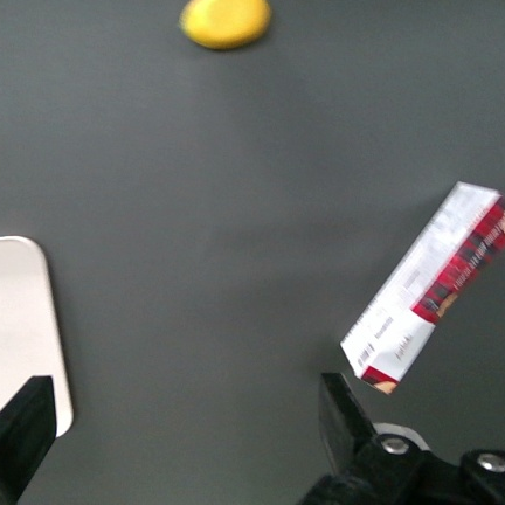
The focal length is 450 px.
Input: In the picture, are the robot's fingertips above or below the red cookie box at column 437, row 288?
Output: Below.
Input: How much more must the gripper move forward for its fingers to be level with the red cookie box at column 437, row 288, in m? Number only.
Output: 0.259
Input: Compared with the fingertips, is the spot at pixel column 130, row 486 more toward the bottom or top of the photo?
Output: Bottom.
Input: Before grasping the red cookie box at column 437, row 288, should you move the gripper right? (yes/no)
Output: Yes.
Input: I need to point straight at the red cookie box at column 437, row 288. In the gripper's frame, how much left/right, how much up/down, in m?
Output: 0.222 right, 0.046 down
